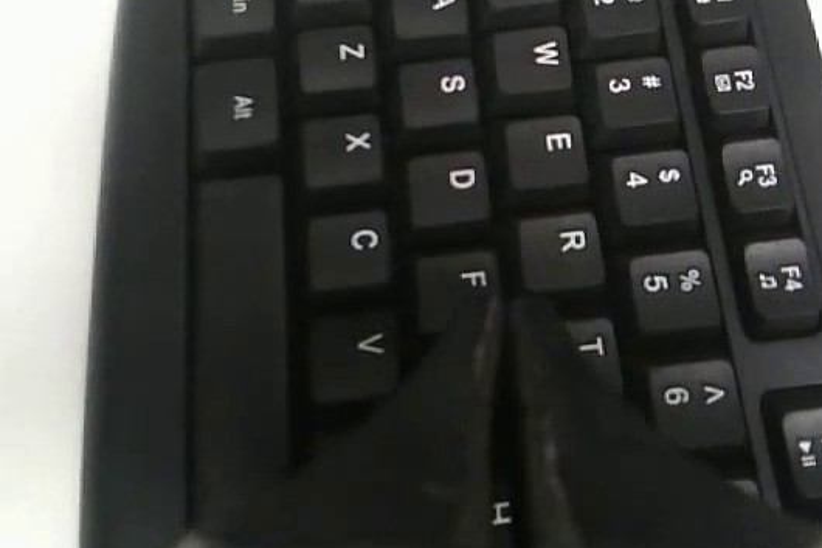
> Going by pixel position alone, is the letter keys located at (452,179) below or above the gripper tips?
Above.
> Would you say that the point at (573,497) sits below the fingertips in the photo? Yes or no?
Yes.
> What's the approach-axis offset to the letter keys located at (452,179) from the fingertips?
Approximately 3.1 centimeters.
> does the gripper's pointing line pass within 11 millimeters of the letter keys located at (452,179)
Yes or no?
No.
